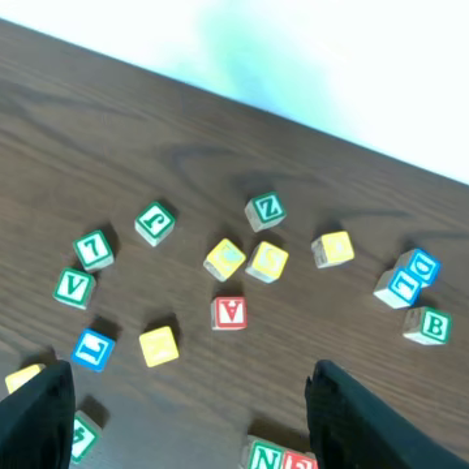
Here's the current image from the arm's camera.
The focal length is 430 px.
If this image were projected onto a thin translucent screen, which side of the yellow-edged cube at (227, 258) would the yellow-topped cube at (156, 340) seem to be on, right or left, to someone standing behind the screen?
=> right
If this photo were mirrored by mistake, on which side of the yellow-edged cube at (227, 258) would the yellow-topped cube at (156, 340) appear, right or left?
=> right
